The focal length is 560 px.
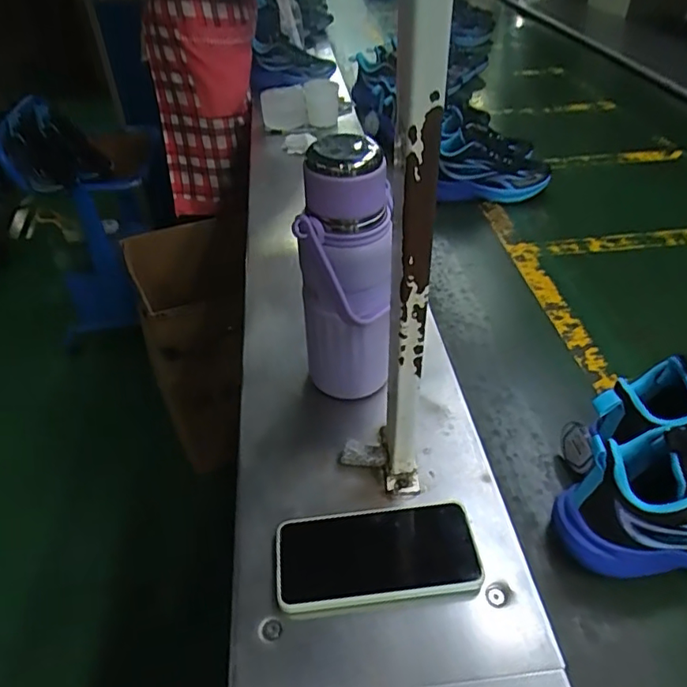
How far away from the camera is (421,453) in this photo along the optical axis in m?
0.543

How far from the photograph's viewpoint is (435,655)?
41.0cm

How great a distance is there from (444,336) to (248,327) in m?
0.250

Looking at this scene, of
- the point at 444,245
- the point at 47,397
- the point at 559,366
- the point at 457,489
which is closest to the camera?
the point at 457,489

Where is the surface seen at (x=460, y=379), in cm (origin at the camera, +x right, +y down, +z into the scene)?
(13.4, 4.1, 64.1)

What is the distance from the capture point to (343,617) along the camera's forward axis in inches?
17.07

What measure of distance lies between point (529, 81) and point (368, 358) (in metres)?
1.319

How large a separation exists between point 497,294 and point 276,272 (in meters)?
0.315

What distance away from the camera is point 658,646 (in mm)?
432

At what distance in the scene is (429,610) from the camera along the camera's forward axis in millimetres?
434

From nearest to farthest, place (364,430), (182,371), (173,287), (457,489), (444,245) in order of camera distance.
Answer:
1. (457,489)
2. (364,430)
3. (444,245)
4. (182,371)
5. (173,287)

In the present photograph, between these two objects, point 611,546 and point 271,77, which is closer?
point 611,546

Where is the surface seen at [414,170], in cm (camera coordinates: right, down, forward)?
(4.1, -10.1, 33.0)

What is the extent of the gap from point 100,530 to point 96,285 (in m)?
0.746

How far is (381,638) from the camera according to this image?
0.419 metres

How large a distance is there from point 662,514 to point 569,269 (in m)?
0.461

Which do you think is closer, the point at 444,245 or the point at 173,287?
the point at 444,245

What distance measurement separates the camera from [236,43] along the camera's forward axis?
1274mm

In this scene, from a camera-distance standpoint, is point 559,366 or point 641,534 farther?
point 559,366

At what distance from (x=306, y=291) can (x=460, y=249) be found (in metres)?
0.417

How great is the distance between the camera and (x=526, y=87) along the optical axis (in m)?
1.545

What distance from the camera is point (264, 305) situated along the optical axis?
2.503ft

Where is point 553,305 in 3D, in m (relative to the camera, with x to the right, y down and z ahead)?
(0.280, -0.050, 0.748)
